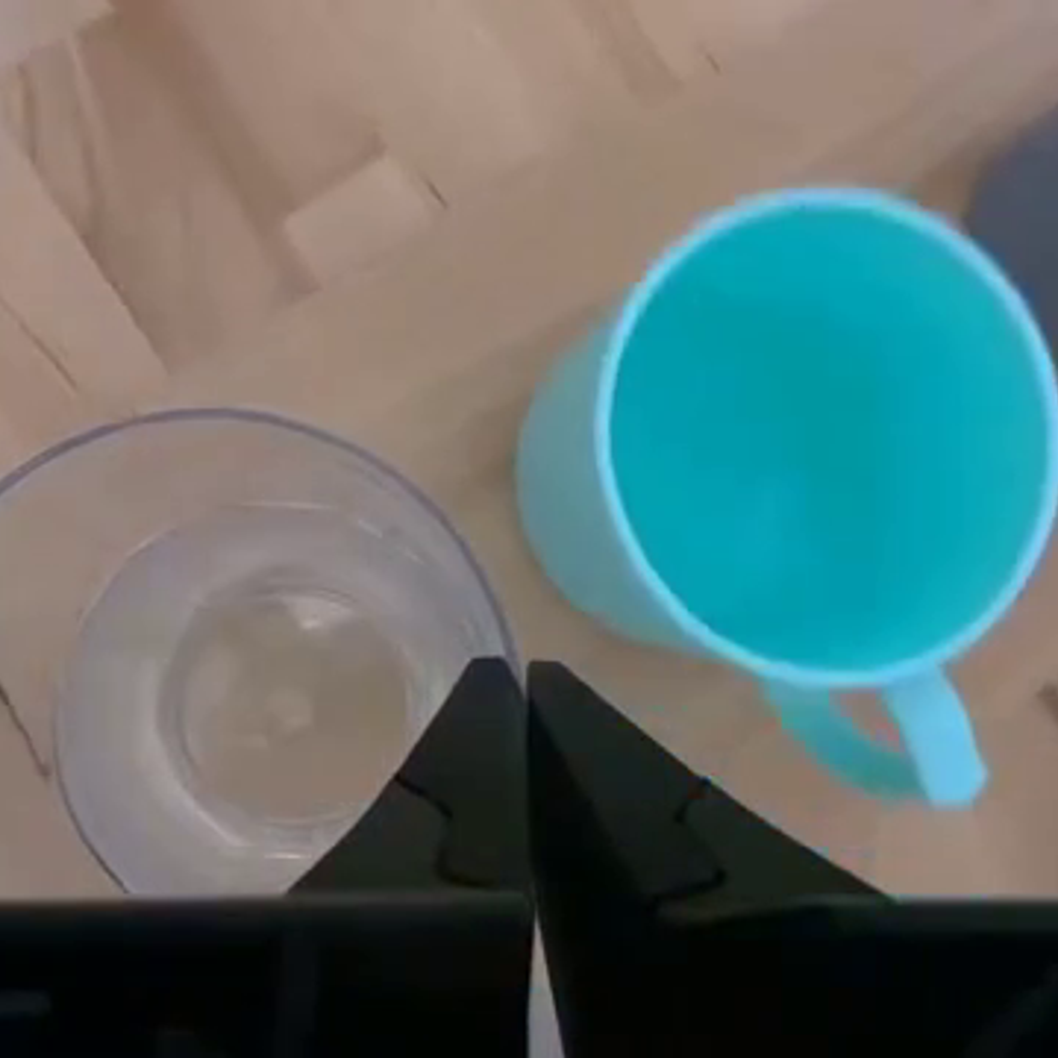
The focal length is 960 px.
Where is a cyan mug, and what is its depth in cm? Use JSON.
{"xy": [794, 436], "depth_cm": 23.6}
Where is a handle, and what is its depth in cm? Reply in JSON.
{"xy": [933, 774], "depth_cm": 17.4}
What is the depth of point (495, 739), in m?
0.083
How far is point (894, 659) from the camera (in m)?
0.164
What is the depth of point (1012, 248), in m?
0.245
